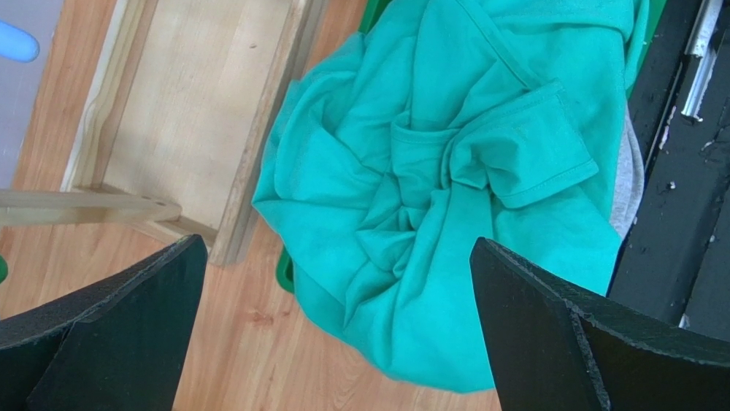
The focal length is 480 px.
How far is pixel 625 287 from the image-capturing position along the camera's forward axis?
455 mm

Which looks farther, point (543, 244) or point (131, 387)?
point (543, 244)

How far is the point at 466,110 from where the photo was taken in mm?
328

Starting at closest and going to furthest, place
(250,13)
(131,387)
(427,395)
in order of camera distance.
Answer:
(131,387), (427,395), (250,13)

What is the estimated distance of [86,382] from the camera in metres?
0.079

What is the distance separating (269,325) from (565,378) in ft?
1.581

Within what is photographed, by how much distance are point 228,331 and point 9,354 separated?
51.9cm

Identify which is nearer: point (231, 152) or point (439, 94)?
point (439, 94)

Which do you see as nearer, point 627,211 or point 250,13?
point 627,211

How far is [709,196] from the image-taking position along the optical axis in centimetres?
43.6

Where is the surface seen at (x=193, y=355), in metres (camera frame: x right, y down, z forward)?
(-0.205, 0.180, 0.561)

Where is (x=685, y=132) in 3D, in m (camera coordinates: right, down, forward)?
(0.293, -0.067, 0.443)

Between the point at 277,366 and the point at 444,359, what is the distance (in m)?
0.283

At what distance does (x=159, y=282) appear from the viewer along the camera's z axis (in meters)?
0.110

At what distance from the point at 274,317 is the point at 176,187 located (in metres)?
0.197

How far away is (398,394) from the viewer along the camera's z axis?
0.503m

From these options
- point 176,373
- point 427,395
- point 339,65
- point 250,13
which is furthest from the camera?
point 250,13

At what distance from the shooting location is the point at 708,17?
440mm

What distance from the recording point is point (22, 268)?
62.8 centimetres

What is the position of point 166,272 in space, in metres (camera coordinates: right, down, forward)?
(-0.049, 0.017, 0.115)

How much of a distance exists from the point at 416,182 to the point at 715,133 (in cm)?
29.8

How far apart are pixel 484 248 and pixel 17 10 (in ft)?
2.259

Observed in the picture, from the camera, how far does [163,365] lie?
0.372ft
